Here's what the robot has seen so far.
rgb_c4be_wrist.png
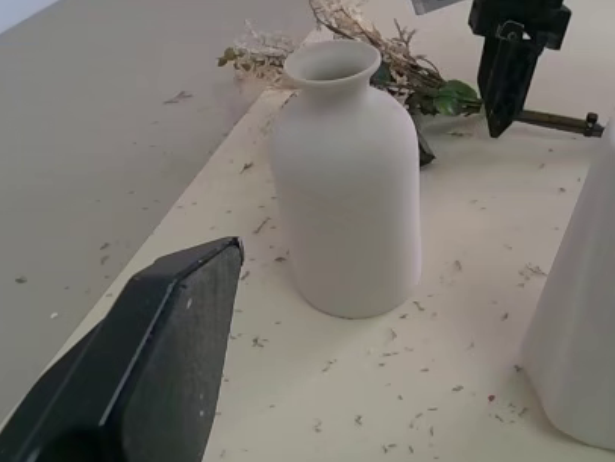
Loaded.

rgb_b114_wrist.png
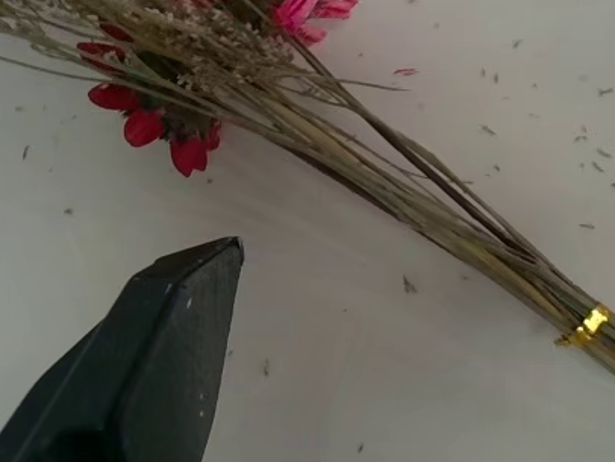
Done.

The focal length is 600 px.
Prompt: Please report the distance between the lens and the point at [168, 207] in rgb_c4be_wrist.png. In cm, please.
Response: 43.4 centimeters

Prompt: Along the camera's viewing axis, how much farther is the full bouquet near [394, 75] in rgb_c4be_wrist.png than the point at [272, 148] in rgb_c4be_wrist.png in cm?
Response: 14.3 centimeters

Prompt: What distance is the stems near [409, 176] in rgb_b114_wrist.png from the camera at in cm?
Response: 17.3 centimeters

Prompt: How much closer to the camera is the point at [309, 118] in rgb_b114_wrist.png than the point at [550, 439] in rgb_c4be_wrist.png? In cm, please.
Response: 9.9 centimeters

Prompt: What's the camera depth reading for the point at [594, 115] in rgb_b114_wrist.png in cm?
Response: 17.5 centimeters

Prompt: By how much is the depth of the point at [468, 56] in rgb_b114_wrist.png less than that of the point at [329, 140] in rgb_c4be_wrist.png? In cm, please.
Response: 8.4 centimeters

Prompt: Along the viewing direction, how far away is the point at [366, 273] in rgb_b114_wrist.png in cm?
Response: 16.6 centimeters

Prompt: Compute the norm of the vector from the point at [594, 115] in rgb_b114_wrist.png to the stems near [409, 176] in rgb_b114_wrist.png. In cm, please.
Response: 6.2 centimeters

